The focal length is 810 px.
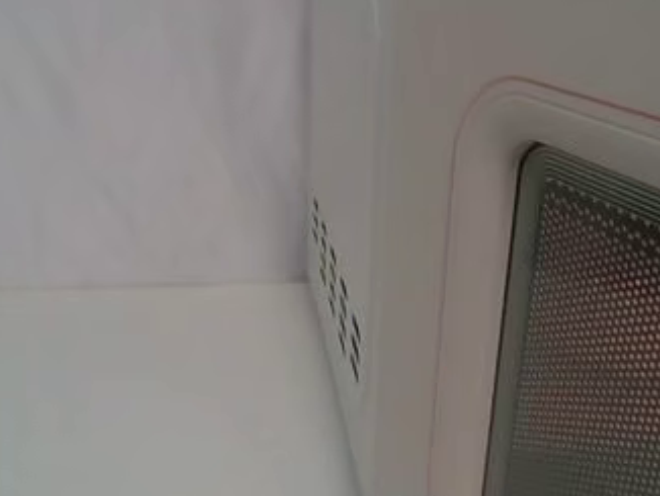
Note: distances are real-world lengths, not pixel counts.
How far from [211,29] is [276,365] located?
0.219m

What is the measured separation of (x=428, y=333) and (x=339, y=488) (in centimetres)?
16.1

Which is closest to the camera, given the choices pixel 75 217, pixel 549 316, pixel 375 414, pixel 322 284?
pixel 549 316

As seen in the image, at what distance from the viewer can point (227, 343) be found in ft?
1.700

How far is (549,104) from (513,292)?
6.0 cm

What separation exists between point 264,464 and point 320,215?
15.4 centimetres

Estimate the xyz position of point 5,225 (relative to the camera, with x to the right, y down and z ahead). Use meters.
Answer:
(-0.223, -0.015, 0.558)

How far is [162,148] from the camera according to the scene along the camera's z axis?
0.549 m

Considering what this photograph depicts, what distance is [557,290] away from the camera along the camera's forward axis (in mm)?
212

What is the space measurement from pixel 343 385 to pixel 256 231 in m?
0.200

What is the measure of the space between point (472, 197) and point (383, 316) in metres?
0.061

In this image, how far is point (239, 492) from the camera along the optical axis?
39.1 cm

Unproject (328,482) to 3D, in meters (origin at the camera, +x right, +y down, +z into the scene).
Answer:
(0.000, 0.116, 0.399)

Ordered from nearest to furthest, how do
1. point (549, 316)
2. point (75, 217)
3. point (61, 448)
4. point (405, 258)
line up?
point (549, 316) → point (405, 258) → point (61, 448) → point (75, 217)

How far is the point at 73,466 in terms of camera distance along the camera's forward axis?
403 millimetres

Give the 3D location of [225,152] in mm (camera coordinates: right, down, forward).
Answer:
(-71, -65, 555)

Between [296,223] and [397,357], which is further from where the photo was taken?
[296,223]

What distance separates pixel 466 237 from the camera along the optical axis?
243 mm

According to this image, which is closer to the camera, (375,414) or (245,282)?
(375,414)

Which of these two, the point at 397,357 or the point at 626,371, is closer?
the point at 626,371

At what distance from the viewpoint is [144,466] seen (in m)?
0.406

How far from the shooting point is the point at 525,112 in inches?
8.08

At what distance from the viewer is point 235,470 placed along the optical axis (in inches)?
15.95
